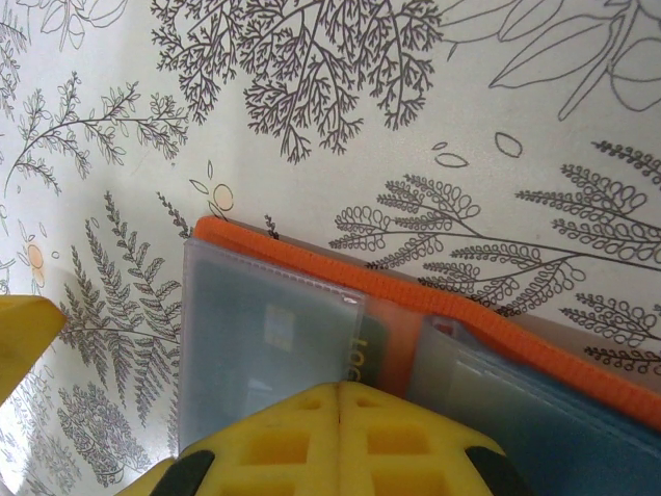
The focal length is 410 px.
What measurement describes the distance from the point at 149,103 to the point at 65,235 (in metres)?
0.078

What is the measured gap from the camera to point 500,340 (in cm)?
7.5

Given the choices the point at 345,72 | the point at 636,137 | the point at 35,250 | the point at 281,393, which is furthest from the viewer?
the point at 35,250

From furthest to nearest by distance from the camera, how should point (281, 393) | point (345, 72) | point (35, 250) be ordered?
point (35, 250) > point (281, 393) > point (345, 72)

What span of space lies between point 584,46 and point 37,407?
0.916 ft

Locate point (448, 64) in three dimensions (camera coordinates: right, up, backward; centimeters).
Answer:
(2.1, 3.3, -7.3)

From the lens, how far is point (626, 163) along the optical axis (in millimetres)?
62

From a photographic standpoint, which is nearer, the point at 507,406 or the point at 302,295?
the point at 507,406

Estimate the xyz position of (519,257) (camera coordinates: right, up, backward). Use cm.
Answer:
(3.4, -0.2, -7.4)

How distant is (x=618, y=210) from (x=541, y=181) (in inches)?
0.49

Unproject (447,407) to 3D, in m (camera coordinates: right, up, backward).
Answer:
(0.023, -0.031, -0.080)

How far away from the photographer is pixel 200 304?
11.9 cm

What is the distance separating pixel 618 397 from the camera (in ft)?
0.214

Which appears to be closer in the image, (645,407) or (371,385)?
(645,407)

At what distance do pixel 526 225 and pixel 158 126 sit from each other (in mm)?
102

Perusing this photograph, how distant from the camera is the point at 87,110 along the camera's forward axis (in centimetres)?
13.5

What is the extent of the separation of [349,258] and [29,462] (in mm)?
276

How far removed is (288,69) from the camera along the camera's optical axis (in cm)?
9.1

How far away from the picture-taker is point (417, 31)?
7.5 cm

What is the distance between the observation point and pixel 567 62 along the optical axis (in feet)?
0.208

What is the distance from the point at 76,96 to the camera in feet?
0.449
